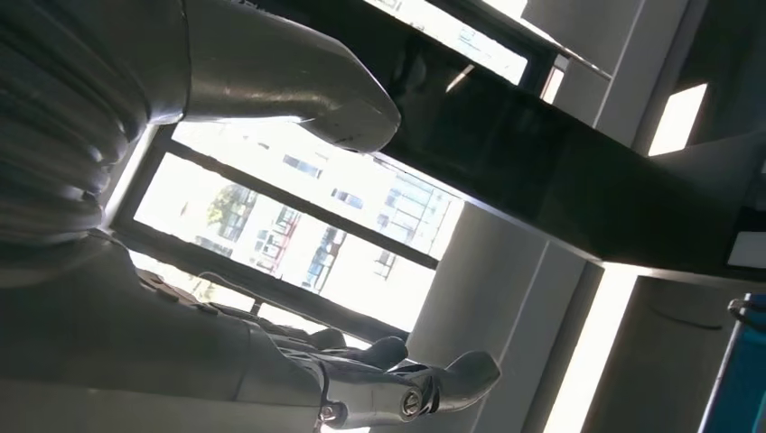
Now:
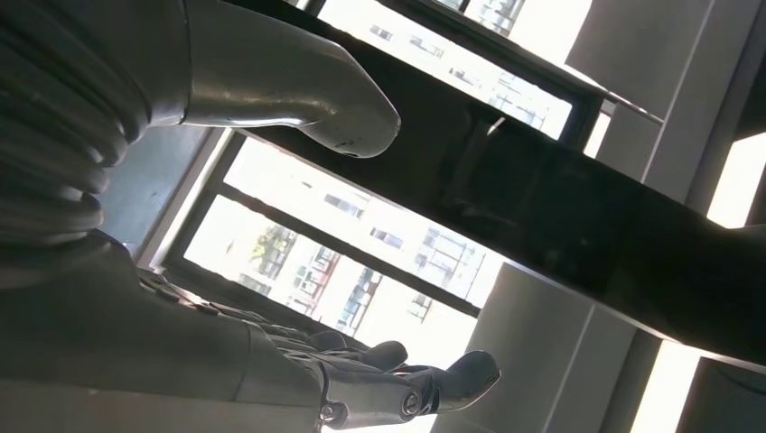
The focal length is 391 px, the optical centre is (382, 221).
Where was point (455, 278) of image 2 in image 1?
[417, 236]
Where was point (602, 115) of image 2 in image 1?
[556, 70]
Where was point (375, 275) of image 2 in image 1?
[337, 236]
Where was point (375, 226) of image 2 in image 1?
[336, 187]
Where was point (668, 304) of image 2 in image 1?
[594, 224]
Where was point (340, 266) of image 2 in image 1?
[301, 228]
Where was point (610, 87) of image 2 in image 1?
[563, 43]
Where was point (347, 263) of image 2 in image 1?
[308, 225]
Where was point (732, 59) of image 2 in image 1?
[676, 16]
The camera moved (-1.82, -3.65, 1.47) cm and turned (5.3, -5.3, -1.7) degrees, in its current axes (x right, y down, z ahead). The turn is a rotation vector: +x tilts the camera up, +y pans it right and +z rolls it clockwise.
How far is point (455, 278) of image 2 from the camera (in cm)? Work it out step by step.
In image 1: (417, 236)
Lens distortion: small
With the camera's turn undone = (417, 236) rotated by (-5.3, 5.3, 1.7) degrees = (453, 275)
Disparity in y = 275 - 278 = -3 px, too small to triangulate
Depth by eye ≈ 273.1 cm
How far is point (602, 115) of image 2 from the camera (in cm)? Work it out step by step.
In image 1: (556, 70)
Lens distortion: small
With the camera's turn undone = (556, 70) rotated by (-5.3, 5.3, 1.7) degrees = (599, 110)
Disparity in y = 110 - 115 = -5 px, too small to triangulate
Depth by eye ≈ 292.0 cm
